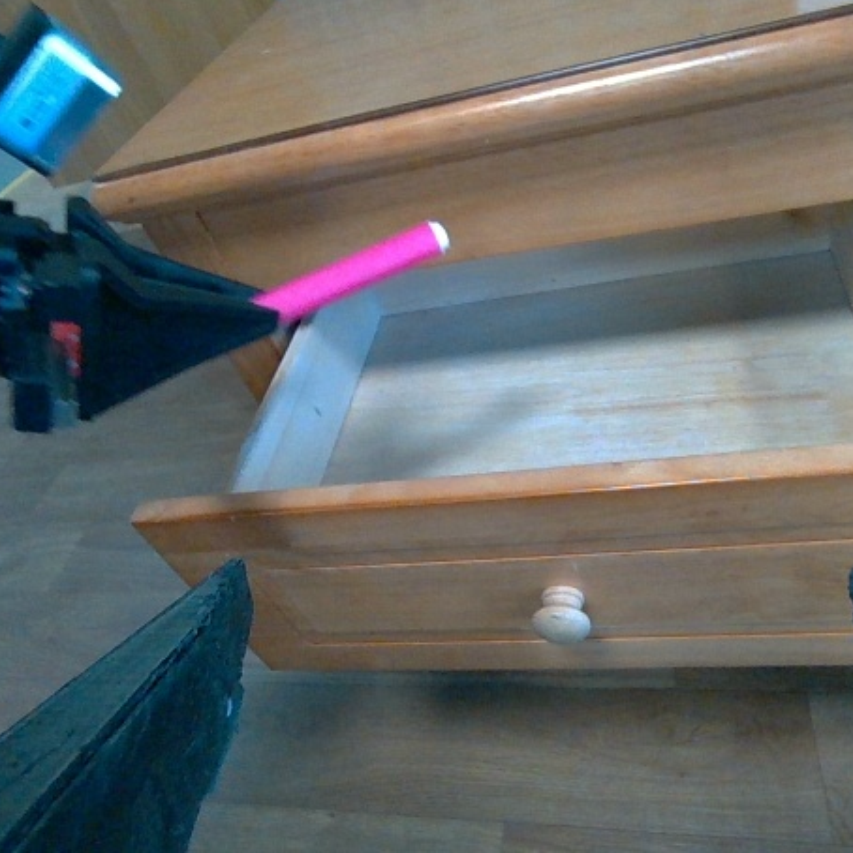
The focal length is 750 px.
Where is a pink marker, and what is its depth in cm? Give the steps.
Location: (352, 271)
Endpoints: (271, 310), (446, 234)
Size in the image = √((446 - 271)² + (310 - 234)²) = 191 px
Real size ≈ 7.8 cm
Depth = focal length × real size / size in the image = 750 × 7.8 / 191 = 30.6 cm
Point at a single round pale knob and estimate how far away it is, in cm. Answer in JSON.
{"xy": [560, 613], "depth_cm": 32.2}
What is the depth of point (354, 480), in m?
0.477
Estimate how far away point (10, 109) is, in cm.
23.3
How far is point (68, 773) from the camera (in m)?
0.063
